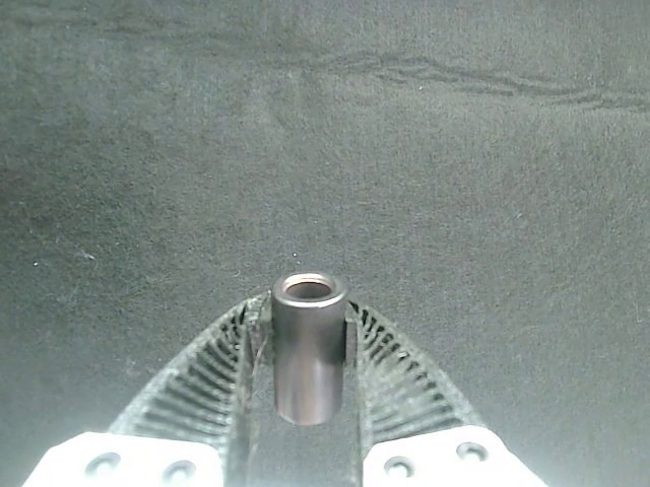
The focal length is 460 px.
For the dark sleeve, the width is 0.020 m.
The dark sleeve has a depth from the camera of 0.121 m.
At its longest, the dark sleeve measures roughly 0.042 m.
